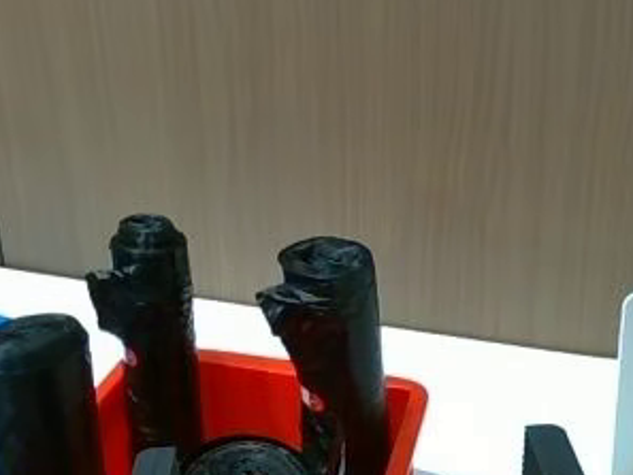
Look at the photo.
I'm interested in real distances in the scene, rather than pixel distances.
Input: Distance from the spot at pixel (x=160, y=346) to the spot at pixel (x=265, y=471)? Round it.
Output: 20 cm
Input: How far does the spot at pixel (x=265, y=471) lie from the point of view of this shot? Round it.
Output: 26 cm
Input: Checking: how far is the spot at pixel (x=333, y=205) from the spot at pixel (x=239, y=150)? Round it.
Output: 8 cm
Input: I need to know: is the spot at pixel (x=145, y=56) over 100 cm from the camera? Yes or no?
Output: No
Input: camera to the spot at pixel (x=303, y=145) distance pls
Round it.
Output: 63 cm
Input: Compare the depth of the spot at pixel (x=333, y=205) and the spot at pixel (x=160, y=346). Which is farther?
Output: The spot at pixel (x=333, y=205)
